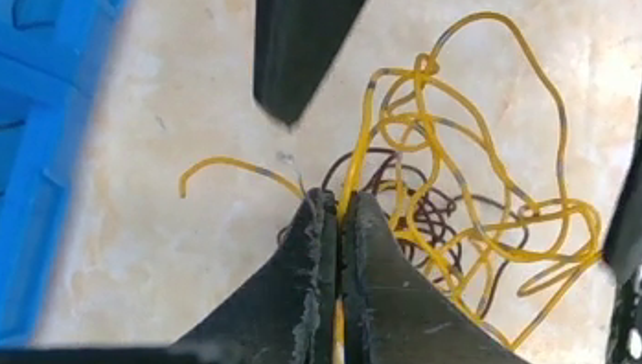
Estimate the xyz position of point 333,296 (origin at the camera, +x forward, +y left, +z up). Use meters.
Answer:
(0.098, -0.002, -0.014)

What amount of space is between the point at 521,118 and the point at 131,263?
0.661 ft

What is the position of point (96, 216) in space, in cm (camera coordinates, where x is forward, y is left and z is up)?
(39.3, 10.9, -1.6)

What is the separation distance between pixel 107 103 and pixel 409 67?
152 millimetres

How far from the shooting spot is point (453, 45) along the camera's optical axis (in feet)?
1.293

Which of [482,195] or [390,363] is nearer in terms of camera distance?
[390,363]

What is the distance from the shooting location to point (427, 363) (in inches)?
2.96

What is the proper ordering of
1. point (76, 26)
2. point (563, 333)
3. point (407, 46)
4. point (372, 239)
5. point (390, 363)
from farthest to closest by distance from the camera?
point (407, 46) > point (563, 333) > point (76, 26) > point (372, 239) > point (390, 363)

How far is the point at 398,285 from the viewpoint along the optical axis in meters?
0.097

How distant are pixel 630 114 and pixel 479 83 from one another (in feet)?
0.246

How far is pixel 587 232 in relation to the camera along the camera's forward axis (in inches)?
14.85

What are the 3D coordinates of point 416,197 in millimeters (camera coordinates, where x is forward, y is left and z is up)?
(378, -46, -7)

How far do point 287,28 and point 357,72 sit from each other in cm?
24.6

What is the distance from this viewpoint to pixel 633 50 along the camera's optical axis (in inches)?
15.28

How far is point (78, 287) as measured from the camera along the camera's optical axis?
0.388m

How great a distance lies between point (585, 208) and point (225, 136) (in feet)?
0.583

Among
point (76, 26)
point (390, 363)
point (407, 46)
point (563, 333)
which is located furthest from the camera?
point (407, 46)

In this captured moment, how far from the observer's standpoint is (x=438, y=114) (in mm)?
389

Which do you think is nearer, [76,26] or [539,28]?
[76,26]

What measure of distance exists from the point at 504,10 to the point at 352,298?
1.079 feet

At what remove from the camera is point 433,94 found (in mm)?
391

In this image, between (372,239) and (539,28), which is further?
(539,28)

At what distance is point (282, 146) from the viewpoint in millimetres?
392
